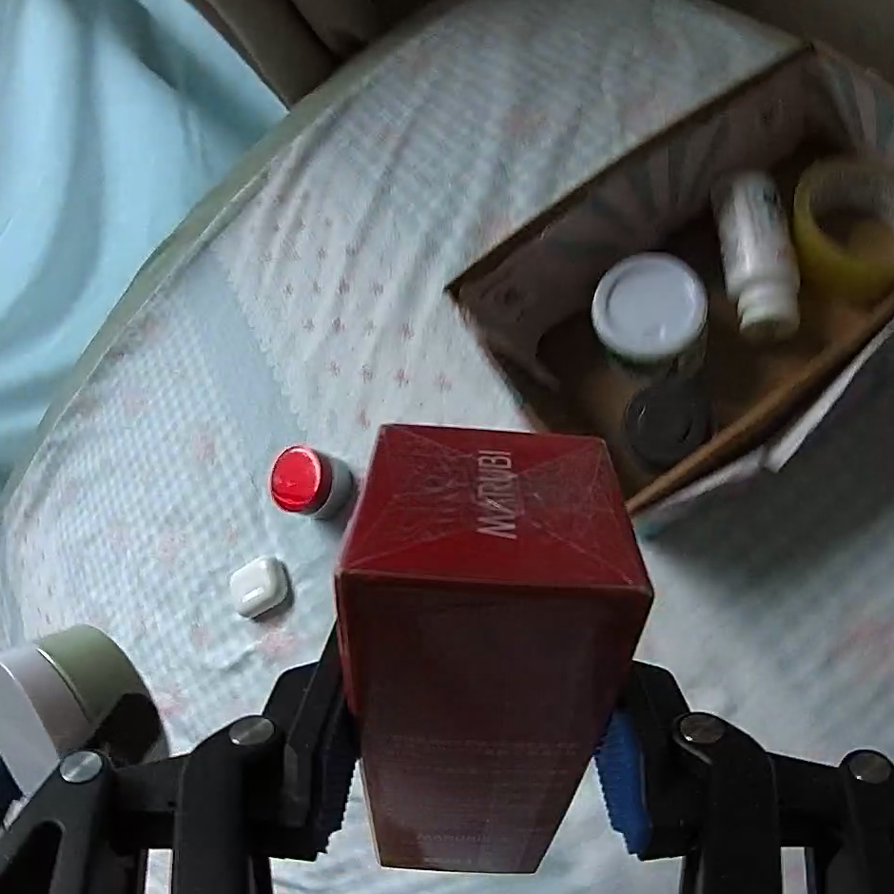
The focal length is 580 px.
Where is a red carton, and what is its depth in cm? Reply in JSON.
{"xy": [493, 578], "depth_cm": 7.5}
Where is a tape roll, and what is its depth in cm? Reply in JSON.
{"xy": [836, 187], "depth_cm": 30.5}
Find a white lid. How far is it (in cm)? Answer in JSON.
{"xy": [651, 300], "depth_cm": 32.1}
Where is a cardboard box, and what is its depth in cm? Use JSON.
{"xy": [524, 300], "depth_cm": 36.3}
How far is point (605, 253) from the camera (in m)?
0.358
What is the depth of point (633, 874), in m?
0.293
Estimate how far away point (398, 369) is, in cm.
46.0
